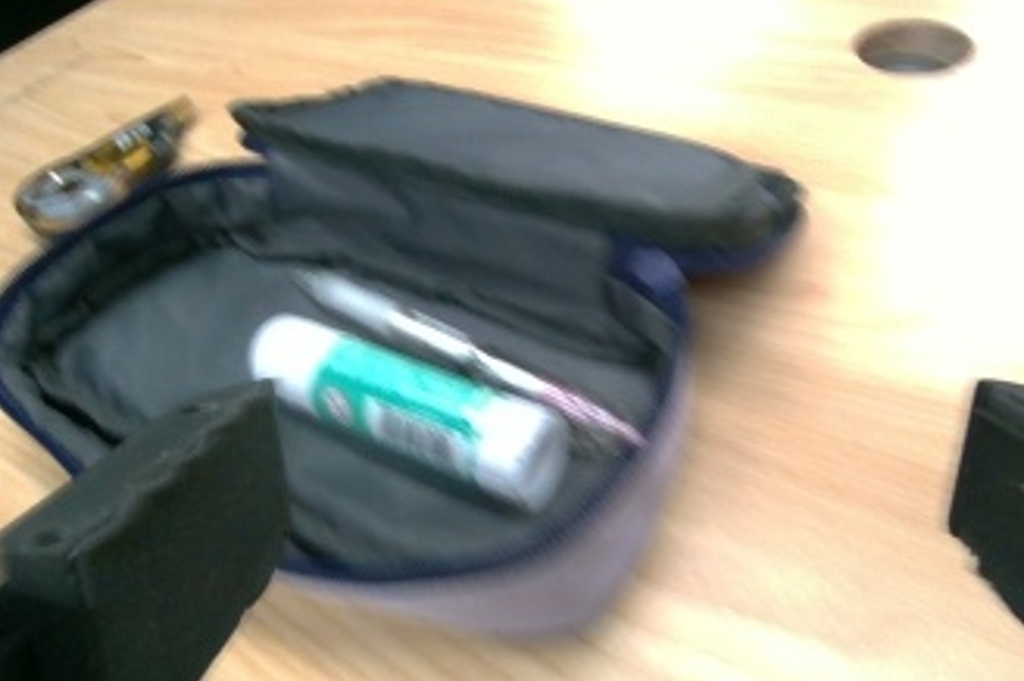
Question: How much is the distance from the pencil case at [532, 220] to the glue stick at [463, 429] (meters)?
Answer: ~0.069 meters

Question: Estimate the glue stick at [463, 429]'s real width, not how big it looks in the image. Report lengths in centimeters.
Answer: ~2.5 centimeters

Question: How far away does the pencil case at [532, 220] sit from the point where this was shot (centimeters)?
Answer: ~20.4 centimeters

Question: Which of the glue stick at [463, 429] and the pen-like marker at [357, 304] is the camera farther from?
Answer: the pen-like marker

